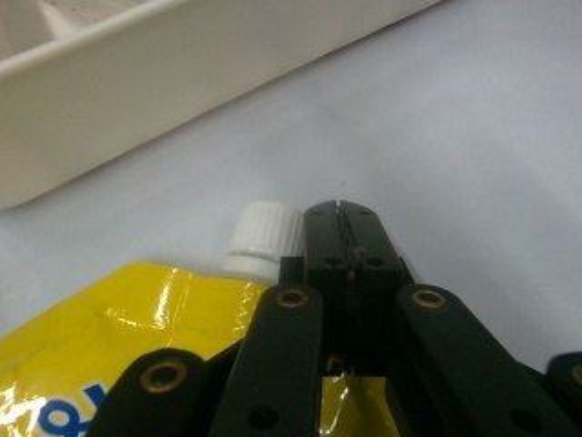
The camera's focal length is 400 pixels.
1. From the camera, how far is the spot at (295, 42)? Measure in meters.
0.125 m
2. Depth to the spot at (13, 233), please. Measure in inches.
4.9 in
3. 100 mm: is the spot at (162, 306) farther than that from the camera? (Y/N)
N
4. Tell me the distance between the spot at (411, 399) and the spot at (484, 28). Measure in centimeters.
14.6 cm
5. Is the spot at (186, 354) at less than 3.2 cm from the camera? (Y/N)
N
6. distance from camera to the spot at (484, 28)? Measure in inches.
6.0 in
